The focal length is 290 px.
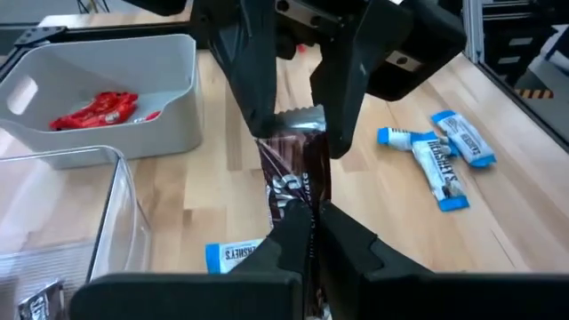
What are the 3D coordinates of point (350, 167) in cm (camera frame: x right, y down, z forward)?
(7.2, 0.6, 32.6)

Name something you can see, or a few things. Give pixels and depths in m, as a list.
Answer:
- dark brown candy (293,173): 0.102 m

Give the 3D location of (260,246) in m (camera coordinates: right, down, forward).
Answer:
(-0.006, 0.020, 0.069)

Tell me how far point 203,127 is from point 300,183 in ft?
0.925

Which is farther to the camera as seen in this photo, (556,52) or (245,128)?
(556,52)

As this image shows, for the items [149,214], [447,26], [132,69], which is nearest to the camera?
[447,26]

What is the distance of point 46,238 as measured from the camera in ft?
0.884

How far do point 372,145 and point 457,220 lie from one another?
0.120 meters

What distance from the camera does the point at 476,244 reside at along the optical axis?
0.266m

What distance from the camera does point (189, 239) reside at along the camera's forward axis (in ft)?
0.883

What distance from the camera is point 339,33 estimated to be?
0.502 feet

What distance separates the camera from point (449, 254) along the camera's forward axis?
26.0 cm

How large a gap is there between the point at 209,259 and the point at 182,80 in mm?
263

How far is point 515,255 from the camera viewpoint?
10.20 inches

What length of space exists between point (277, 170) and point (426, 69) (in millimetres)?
127

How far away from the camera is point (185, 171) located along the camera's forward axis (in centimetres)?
32.2

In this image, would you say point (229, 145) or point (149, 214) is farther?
point (229, 145)

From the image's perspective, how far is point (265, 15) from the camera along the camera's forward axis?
0.115 metres
